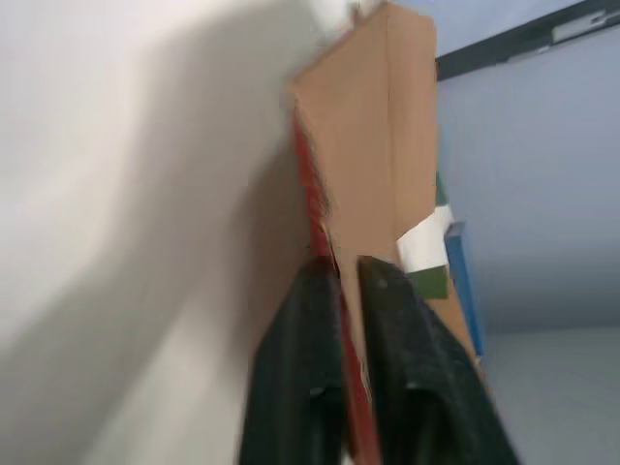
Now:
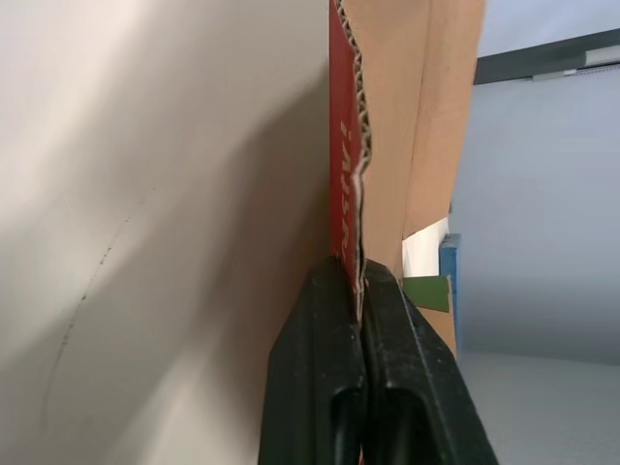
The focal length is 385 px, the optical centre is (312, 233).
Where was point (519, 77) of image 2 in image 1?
[494, 63]
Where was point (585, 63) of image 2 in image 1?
[555, 39]
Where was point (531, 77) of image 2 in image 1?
[505, 61]
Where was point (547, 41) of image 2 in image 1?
[514, 25]
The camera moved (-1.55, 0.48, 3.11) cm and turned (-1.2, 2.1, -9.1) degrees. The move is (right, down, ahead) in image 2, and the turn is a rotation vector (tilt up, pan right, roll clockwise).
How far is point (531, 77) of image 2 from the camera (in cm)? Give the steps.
Match in image 1: (505, 61)
Lens distortion: small
With the camera's turn undone = (505, 61) rotated by (1.2, -2.1, 9.1) degrees = (514, 86)
Parallax in x = 514 - 531 = -17 px
Pixels from centre = 514 - 312 = 202 px
Depth = (focal length * move right - pixels from centre * move ahead) / parallax = (385 * (-1.55) - 202 * 3.11) / (-17) = (-596.75 - 628.22) / (-17) = -1224.97 / (-17) = 72.1 cm
